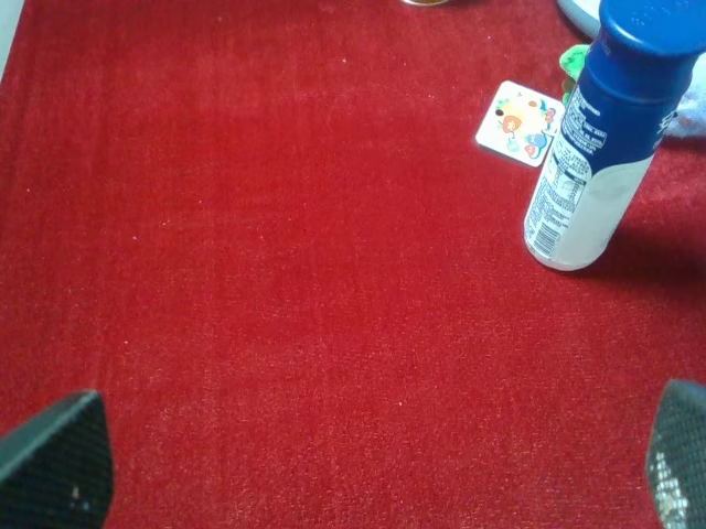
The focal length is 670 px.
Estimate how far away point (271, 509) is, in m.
0.35
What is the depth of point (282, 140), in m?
0.47
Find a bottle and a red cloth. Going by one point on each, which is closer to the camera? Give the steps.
Bottle: pixel (596, 144), depth: about 32.4 cm
Red cloth: pixel (277, 277), depth: about 41.8 cm
Compare the depths: 32.4 < 41.8
Answer: bottle
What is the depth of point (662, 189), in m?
0.45
